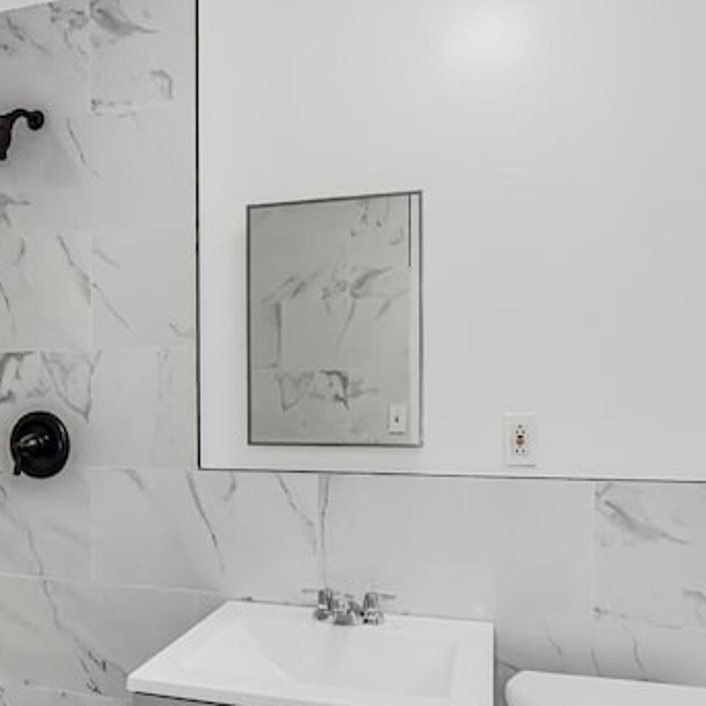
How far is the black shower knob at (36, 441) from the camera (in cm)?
175.7
